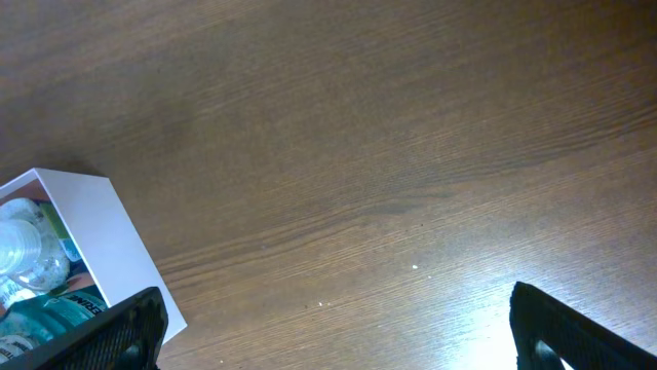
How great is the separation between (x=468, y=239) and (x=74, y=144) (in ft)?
1.50

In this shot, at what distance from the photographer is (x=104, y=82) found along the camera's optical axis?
38.6cm

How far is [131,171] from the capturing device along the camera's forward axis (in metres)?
0.38

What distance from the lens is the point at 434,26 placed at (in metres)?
0.38

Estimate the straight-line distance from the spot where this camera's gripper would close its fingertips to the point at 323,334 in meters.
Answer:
0.29

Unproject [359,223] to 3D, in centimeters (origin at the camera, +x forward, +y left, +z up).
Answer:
(36.1, -3.7, -4.3)

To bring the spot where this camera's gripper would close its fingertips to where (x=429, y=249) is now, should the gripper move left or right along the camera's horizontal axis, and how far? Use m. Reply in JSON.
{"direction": "right", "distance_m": 0.111}

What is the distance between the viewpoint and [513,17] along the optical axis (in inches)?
14.66

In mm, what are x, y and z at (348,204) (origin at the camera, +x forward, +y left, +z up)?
(363, -25, -22)

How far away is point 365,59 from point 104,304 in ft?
1.16

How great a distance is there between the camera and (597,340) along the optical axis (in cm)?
6.4

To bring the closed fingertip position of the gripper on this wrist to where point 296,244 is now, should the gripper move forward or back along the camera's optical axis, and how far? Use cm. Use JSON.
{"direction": "forward", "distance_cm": 26.7}

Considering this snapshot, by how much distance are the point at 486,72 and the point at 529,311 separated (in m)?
0.35

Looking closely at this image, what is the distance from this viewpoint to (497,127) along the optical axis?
363mm

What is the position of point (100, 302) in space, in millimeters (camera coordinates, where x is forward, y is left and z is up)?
(285, 195, -103)

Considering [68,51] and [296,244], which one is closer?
[296,244]

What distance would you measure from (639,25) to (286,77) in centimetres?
39.3

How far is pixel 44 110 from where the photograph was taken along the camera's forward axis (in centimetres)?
38.7

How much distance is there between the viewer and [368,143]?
1.205 ft

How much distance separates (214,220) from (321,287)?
5.46 inches

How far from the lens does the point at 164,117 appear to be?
38.0cm

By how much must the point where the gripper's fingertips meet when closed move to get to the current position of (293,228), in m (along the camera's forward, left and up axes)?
(0.268, 0.035, -0.014)

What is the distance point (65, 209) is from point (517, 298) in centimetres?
34.5

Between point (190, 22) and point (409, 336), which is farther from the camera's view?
point (190, 22)

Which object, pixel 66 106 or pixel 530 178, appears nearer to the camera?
pixel 530 178
